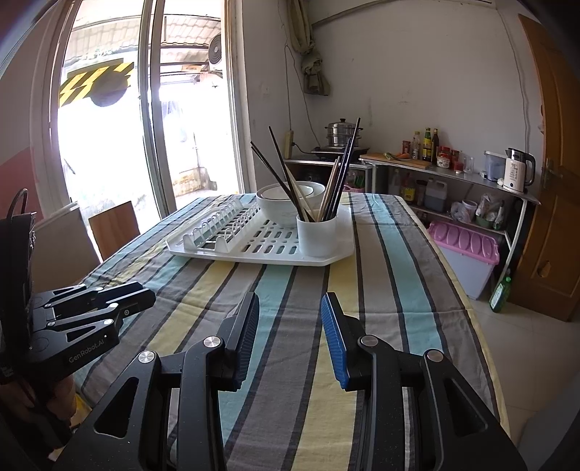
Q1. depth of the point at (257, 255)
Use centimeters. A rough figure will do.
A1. Approximately 39 centimeters.

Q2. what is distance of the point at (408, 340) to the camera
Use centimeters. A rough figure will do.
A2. Approximately 21 centimeters.

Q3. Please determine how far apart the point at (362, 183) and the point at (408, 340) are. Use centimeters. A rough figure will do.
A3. Approximately 134 centimeters.

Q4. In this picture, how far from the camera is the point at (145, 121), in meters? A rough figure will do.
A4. Approximately 0.98 meters.

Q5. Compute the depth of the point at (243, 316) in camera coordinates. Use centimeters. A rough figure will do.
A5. Approximately 10 centimeters.

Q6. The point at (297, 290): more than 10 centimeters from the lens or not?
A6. Yes.

